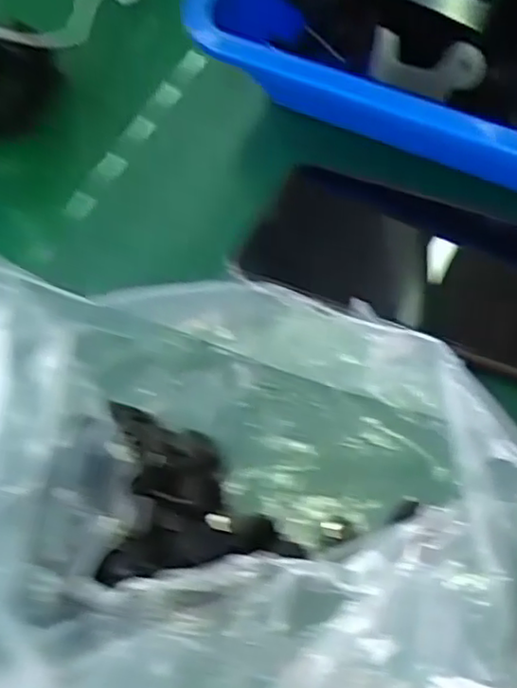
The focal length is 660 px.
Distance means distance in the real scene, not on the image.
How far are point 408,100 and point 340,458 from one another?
0.161 meters

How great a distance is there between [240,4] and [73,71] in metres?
0.127

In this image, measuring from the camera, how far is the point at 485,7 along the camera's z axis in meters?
0.301

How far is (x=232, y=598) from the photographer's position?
0.674 feet

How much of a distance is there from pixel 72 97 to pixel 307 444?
0.309 metres

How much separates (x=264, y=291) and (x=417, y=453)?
0.314ft

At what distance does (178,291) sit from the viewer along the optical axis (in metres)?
0.290

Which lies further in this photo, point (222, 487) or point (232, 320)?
point (232, 320)

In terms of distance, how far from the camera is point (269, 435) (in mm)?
278

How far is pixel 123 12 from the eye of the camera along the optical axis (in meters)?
0.485

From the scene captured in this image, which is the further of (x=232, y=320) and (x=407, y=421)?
(x=232, y=320)

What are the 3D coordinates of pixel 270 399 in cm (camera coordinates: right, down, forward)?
(0.6, 2.5, 28.7)

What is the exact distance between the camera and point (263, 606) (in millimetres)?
202

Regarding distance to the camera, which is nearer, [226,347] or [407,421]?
[407,421]

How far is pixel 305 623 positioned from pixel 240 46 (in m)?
0.278

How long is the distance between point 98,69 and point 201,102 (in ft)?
0.260

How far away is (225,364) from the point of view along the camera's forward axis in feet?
0.994

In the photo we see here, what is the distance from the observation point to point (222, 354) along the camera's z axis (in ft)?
1.001

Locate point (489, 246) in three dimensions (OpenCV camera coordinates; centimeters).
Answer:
(11.3, -4.6, 32.5)

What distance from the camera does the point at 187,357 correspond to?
1.013ft

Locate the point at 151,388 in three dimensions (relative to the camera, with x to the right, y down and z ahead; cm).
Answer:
(-4.5, 2.2, 30.6)
